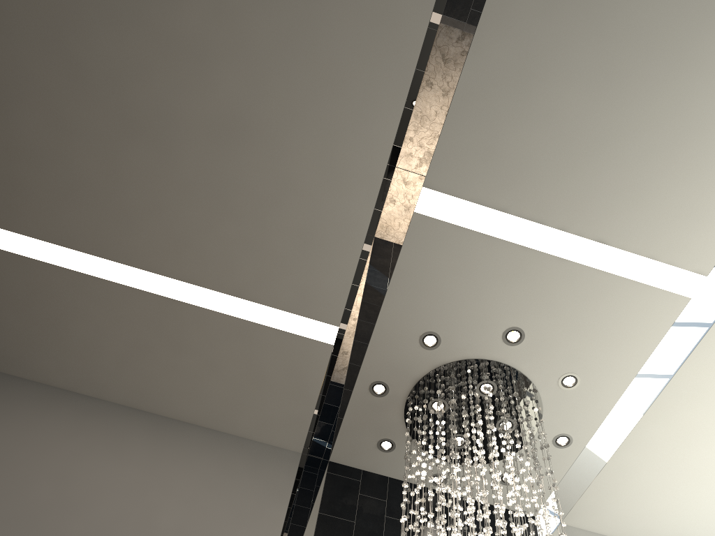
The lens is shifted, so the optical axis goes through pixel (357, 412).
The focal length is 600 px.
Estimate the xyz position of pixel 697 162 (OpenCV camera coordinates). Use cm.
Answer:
(237, -174, 419)

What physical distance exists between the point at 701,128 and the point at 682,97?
10.2 inches

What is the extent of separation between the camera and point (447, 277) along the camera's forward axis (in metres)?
4.92

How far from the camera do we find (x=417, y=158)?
436 cm

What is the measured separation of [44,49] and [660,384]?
550cm

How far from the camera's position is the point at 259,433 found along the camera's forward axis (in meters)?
6.22

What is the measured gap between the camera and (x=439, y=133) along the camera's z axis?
13.9ft

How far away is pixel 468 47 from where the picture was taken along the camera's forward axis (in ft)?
12.8

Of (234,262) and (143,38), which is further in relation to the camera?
(234,262)

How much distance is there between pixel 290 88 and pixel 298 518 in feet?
11.7

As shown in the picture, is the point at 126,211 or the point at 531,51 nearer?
the point at 531,51

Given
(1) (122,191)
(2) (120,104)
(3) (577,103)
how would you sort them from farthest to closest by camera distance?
(1) (122,191)
(2) (120,104)
(3) (577,103)

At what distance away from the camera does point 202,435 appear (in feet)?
20.2

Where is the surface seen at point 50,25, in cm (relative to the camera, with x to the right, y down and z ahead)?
(-207, -262, 407)

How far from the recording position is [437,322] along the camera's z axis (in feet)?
17.0

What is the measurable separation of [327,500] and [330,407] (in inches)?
36.4

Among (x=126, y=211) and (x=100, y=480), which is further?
(x=100, y=480)

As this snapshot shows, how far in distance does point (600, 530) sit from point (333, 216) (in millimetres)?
4449

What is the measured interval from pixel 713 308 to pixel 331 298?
3.11 metres

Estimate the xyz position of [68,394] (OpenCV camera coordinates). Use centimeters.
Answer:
(-292, -18, 607)

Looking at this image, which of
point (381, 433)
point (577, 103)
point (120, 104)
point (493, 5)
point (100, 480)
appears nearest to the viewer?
point (493, 5)

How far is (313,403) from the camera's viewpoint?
590 cm

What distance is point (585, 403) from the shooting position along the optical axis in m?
5.56
